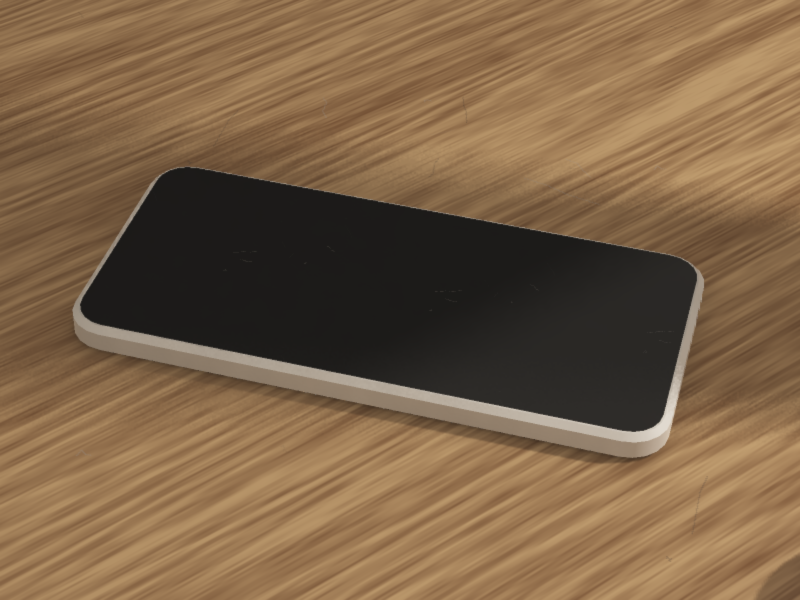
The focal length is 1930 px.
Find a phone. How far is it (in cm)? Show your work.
Position in the image: (399, 309)
Opposite edges: (111, 246), (685, 364)
Size in pixels = √((685 - 111)² + (364 - 246)²) = 586 px
Actual size ≈ 15.1 cm
Distance = focal length · actual size / size in pixels = 1930 · 15.1 / 586 = 49.7 cm
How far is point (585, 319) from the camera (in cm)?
48.4
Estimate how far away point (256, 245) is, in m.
0.504
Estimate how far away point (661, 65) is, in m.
0.591
